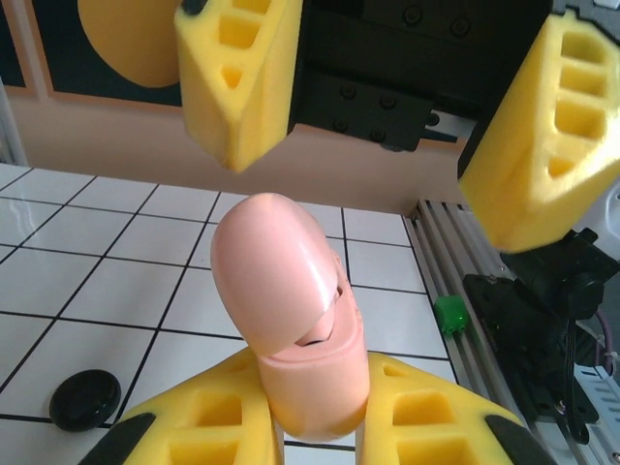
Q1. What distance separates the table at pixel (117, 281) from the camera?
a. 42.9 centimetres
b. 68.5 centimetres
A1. a. 42.9 centimetres

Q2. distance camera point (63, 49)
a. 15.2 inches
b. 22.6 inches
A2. b. 22.6 inches

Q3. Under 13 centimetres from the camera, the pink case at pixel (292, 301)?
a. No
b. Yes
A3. b. Yes

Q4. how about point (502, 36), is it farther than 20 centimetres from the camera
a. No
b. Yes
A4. a. No

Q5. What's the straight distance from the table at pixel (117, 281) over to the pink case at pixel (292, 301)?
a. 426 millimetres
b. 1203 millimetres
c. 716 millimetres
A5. a. 426 millimetres

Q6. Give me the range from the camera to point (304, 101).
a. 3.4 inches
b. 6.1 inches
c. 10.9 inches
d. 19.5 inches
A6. b. 6.1 inches

